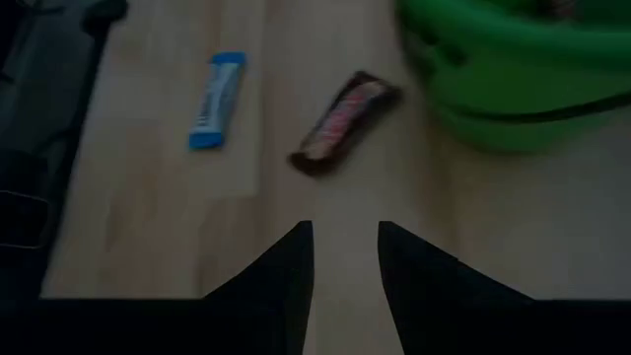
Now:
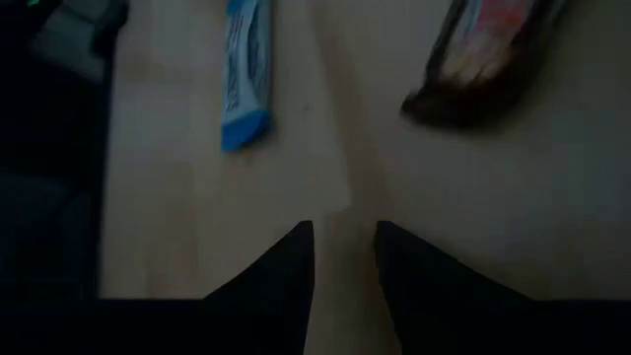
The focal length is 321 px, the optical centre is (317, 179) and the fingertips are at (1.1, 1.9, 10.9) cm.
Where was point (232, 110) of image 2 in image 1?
[200, 126]
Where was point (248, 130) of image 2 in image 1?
[208, 142]
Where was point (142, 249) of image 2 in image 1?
[110, 189]
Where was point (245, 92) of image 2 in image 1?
[212, 120]
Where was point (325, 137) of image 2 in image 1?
[250, 159]
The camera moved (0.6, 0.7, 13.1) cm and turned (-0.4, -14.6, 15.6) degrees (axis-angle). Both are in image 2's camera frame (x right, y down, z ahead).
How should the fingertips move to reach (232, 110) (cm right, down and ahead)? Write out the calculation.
In image 1: (200, 126)
Lens distortion: small
Corrected for the turn = (200, 126) rotated by (0.4, 14.6, -15.6) degrees = (276, 148)
Parallax in x = 276 − 232 = 44 px
Pixels from centre = 276 − 317 = -41 px
Depth = (focal length × move right − pixels from centre × move ahead) / parallax = (321 × 0.6 − (-41) × 13.1) / 44 = (192.6 − (-537.1)) / 44 = 729.7 / 44 = 16.6 cm
Right of the camera = (x − centre x) × depth / focal length = (232 − 317) × 16.6 / 321 = -4.4 cm
Down from the camera = (y − centre y) × depth / focal length = (110 − 179) × 16.6 / 321 = -3.6 cm
From the fingertips = (right, down, depth) − fingertips = (-4.4, -3.6, 16.6) − (1.1, 1.9, 10.9) = (-5.5, -5.5, 5.7) cm
Would closing now pinch that exact spot? no
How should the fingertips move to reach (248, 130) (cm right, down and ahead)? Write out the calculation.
In image 1: (208, 142)
Lens distortion: small
Corrected for the turn = (208, 142) rotated by (0.4, 14.6, -15.6) degrees = (287, 160)
Parallax in x = 287 − 248 = 39 px
Pixels from centre = 287 − 317 = -30 px
Depth = (focal length × move right − pixels from centre × move ahead) / parallax = (321 × 0.6 − (-30) × 13.1) / 39 = (192.6 − (-393)) / 39 = 585.6 / 39 = 15.0 cm
Right of the camera = (x − centre x) × depth / focal length = (248 − 317) × 15.0 / 321 = -3.2 cm
Down from the camera = (y − centre y) × depth / focal length = (130 − 179) × 15.0 / 321 = -2.3 cm
From the fingertips = (right, down, depth) − fingertips = (-3.2, -2.3, 15.0) − (1.1, 1.9, 10.9) = (-4.3, -4.2, 4.1) cm
Would closing now pinch that exact spot? no
